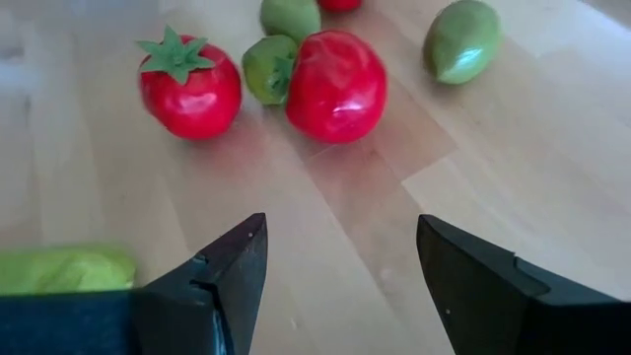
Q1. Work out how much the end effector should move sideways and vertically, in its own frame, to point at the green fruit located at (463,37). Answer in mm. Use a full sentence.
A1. The alignment correction needed for the green fruit located at (463,37) in the gripper's own frame is 85 millimetres right and 68 millimetres up.

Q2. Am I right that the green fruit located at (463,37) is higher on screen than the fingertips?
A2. Yes.

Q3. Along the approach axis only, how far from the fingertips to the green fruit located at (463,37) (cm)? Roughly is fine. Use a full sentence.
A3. The axial distance from the jaws to the green fruit located at (463,37) is 13 centimetres.

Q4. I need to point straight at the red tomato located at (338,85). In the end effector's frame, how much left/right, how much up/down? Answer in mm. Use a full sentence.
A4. The in-plane displacement from the gripper axis to the red tomato located at (338,85) amounts to 2 millimetres right and 41 millimetres up.

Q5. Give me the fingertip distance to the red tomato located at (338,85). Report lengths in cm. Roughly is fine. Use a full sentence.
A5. The straight-line distance between the gripper tips and the red tomato located at (338,85) is 10 centimetres.

